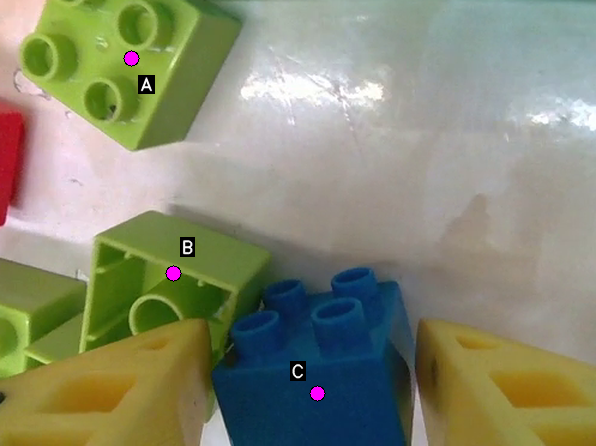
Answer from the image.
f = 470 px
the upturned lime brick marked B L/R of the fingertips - left
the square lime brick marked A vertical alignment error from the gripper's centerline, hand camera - up 51 mm
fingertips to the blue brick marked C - 16 mm
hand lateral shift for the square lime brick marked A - left 35 mm
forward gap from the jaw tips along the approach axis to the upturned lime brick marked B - 13 mm
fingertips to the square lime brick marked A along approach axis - 22 mm
